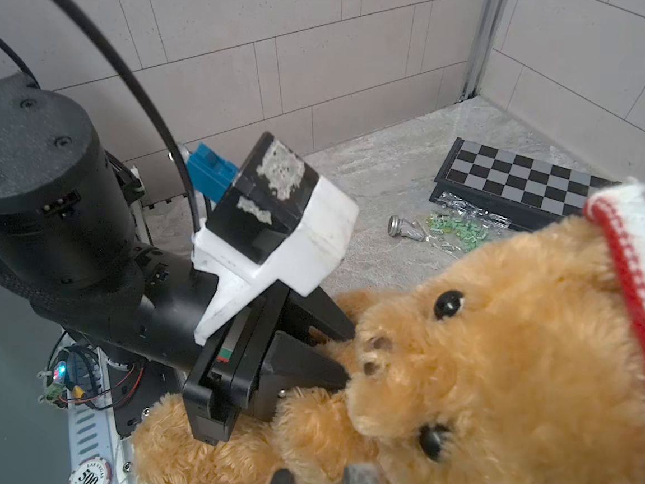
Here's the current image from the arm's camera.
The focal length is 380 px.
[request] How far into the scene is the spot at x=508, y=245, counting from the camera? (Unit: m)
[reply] 0.141 meters.
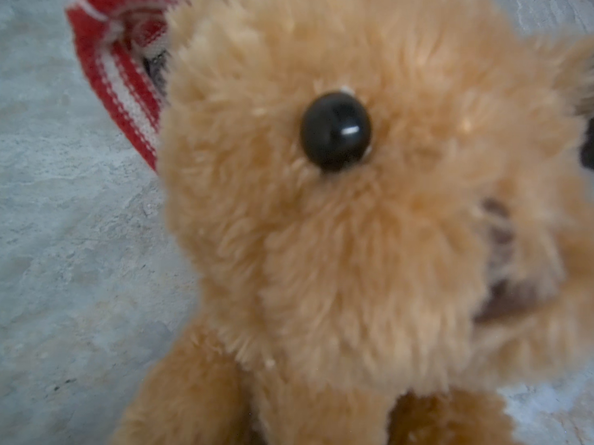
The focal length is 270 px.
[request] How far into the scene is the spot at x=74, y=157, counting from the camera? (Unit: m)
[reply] 0.191 meters.
